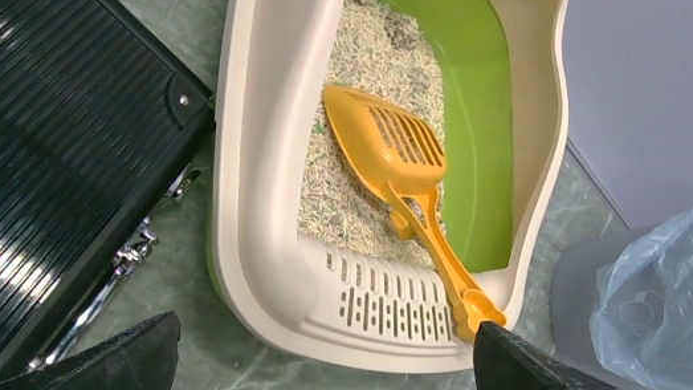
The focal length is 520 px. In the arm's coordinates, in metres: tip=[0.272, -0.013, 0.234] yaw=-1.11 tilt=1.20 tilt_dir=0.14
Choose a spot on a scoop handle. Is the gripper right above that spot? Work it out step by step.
Scoop handle: pixel (472, 305)
Spot straight below the gripper: (141, 344)
Gap right in the picture ≈ 0.223 m
Gap up in the picture ≈ 0.038 m
Picture right, in the arm's axes = (cos(yaw), sin(yaw)) = (cos(-1.11), sin(-1.11)) = (0.445, -0.896)
Picture up, in the arm's axes = (-sin(yaw), cos(yaw)) = (0.896, 0.445)
Move = gap right * picture right + gap up * picture up = 0.223 * (0.445, -0.896) + 0.038 * (0.896, 0.445) = (0.133, -0.183) m
Goal = tip + move = (0.272, -0.013) + (0.133, -0.183) = (0.405, -0.196) m
Distance to move = sqrt(0.133^2 + (-0.183)^2) = 0.226 m
Lined up (within 0.02 m)? 0.226 >= 0.02, so no
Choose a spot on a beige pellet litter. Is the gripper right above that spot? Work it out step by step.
Beige pellet litter: pixel (383, 57)
Spot straight below the gripper: (141, 344)
Gap right in the picture ≈ 0.201 m
Gap up in the picture ≈ 0.268 m
Picture right, in the arm's axes = (cos(yaw), sin(yaw)) = (cos(-1.11), sin(-1.11)) = (0.445, -0.896)
Picture up, in the arm's axes = (-sin(yaw), cos(yaw)) = (0.896, 0.445)
Move = gap right * picture right + gap up * picture up = 0.201 * (0.445, -0.896) + 0.268 * (0.896, 0.445) = (0.330, -0.061) m
Goal = tip + move = (0.272, -0.013) + (0.330, -0.061) = (0.602, -0.074) m
Distance to move = sqrt(0.330^2 + (-0.061)^2) = 0.336 m
Lined up (within 0.02 m)? 0.336 >= 0.02, so no
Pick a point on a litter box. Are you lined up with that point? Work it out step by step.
Litter box: pixel (327, 303)
Spot straight below the gripper: (141, 344)
Gap right in the picture ≈ 0.097 m
Gap up in the picture ≈ 0.028 m
Picture right, in the arm's axes = (cos(yaw), sin(yaw)) = (cos(-1.11), sin(-1.11)) = (0.445, -0.896)
Picture up, in the arm's axes = (-sin(yaw), cos(yaw)) = (0.896, 0.445)
Move = gap right * picture right + gap up * picture up = 0.097 * (0.445, -0.896) + 0.028 * (0.896, 0.445) = (0.068, -0.074) m
Goal = tip + move = (0.272, -0.013) + (0.068, -0.074) = (0.340, -0.087) m
Distance to move = sqrt(0.068^2 + (-0.074)^2) = 0.100 m
Lined up (within 0.02 m)? 0.100 >= 0.02, so no
